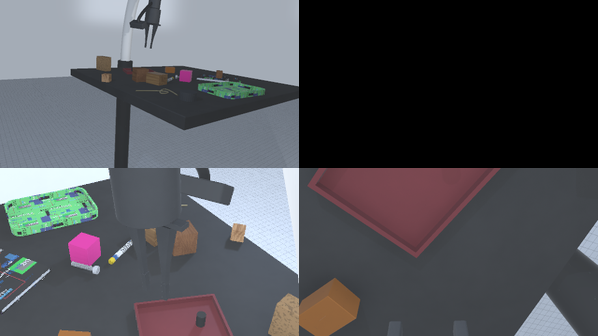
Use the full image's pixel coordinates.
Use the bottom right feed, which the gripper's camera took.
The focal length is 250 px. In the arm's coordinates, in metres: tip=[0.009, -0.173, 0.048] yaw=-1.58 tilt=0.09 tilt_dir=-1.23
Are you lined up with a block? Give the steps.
Block: at (327, 309)
Spot straight below the gripper: (416, 229)
Gap right in the image ≈ -0.080 m
Gap up in the image ≈ -0.063 m
Image right, in the arm's axes = (cos(yaw), sin(yaw)) = (cos(-1.58), sin(-1.58)) = (-0.009, -1.000)
Image up, in the arm's axes = (-sin(yaw), cos(yaw)) = (1.000, -0.009)
Move = gap right × image right + gap up × image up = -0.080 × (-0.009, -1.000) + (-0.063) × (1.000, -0.009) = (-0.062, 0.081) m
Target = tip + move = (0.009, -0.173) + (-0.062, 0.081) = (-0.053, -0.092) m
Distance to move = √((-0.062)² + 0.081²) = 0.102 m
Lined up (within 0.02 m)? 0.102 ≥ 0.02, so no
